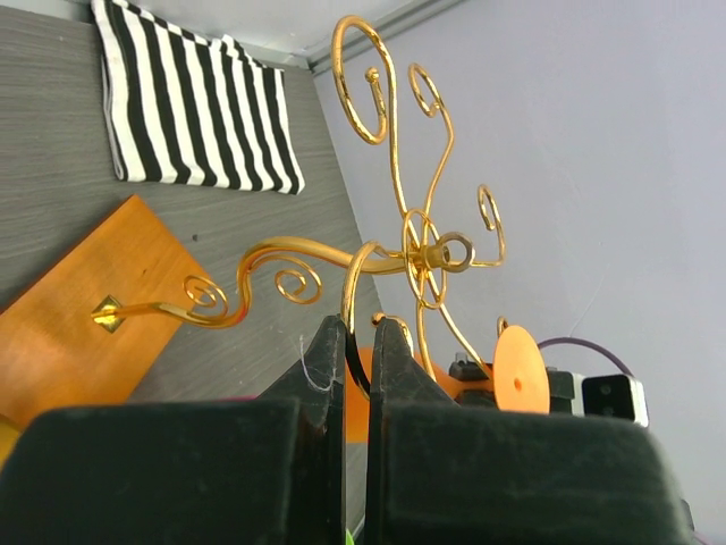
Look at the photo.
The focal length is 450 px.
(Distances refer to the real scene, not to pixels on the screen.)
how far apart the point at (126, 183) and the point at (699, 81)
72.9 cm
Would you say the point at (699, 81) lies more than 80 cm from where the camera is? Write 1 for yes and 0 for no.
0
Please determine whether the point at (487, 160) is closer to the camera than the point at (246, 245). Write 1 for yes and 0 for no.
0
